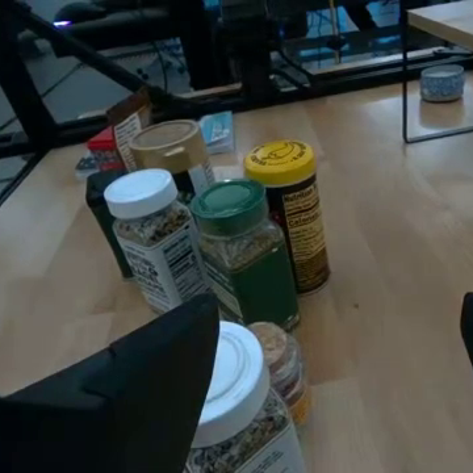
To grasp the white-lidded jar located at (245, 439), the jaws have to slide left.
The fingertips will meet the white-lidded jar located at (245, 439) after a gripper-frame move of 29 mm to the left, 60 mm down and 17 mm forward.
